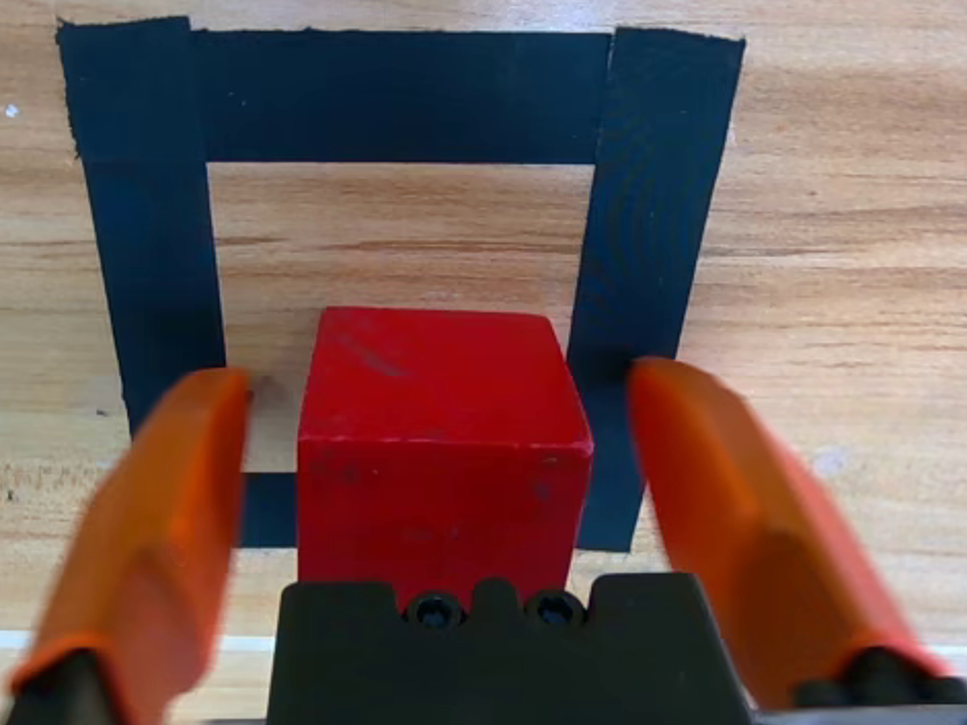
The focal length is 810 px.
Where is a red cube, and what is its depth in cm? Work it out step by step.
Location: (440, 426)
Edges: (298, 452), (589, 464)
Span in the image = √((589 − 298)² + (464 − 452)²) = 291 px
Real span ≈ 3.9 cm
Depth = focal length × real span ÷ span in the image = 810 × 3.9 ÷ 291 = 10.9 cm
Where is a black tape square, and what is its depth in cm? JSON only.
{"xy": [403, 93], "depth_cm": 12.4}
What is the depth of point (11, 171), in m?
0.130
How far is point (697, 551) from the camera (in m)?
0.110
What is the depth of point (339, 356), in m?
0.127
